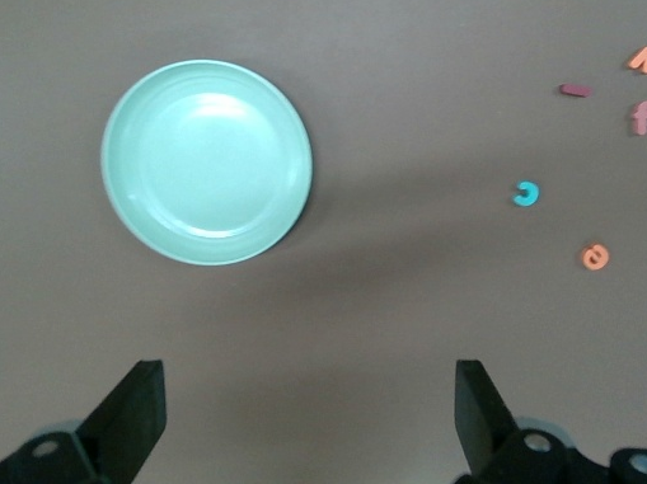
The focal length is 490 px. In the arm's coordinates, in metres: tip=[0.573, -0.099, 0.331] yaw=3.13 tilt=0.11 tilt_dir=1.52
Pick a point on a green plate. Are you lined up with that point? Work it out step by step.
Green plate: at (207, 163)
Spot straight below the gripper: (333, 180)
Offset right in the picture ≈ -0.122 m
Offset up in the picture ≈ 0.022 m
Picture right, in the arm's axes = (cos(yaw), sin(yaw)) = (cos(3.13), sin(3.13)) = (-1.000, 0.012)
Picture up, in the arm's axes = (-sin(yaw), cos(yaw)) = (-0.012, -1.000)
Move = offset right × picture right + offset up × picture up = -0.122 × (-1.000, 0.012) + 0.022 × (-0.012, -1.000) = (0.122, -0.023) m
Target = tip + move = (0.573, -0.099) + (0.122, -0.023) = (0.695, -0.122) m
Distance to move = √(0.122² + (-0.023)²) = 0.124 m
Lined up (within 0.02 m)? 0.124 ≥ 0.02, so no
